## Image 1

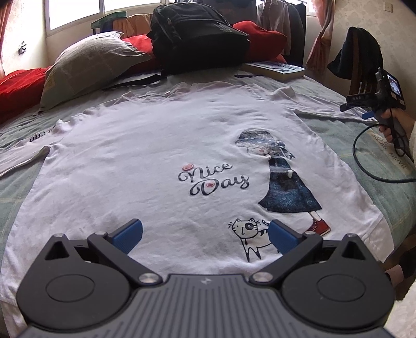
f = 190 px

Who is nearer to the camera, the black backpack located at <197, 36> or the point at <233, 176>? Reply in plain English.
Should be the point at <233, 176>.
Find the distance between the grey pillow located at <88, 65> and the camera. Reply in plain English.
Looks like 20.0 inches.
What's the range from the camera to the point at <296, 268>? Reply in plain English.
I'd say 2.6 inches.
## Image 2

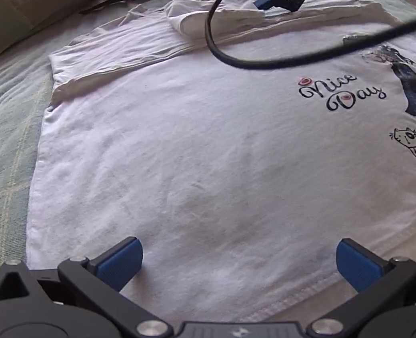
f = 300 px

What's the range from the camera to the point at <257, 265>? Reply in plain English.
The point at <257, 265> sits about 5.8 inches away.
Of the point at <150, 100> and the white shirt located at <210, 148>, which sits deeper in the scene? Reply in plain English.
Probably the point at <150, 100>.
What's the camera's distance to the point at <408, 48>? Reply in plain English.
Approximately 10.8 inches.
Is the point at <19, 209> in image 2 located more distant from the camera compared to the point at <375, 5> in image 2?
no
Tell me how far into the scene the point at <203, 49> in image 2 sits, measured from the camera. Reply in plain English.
11.8 inches, roughly.
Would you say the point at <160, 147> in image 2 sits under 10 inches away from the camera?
yes
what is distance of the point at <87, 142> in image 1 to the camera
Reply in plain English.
It's 10.9 inches away.
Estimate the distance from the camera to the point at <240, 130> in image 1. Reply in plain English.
11.3 inches from the camera.
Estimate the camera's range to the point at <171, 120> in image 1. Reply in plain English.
12.5 inches, roughly.
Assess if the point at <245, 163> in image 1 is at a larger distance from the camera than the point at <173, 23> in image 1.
no
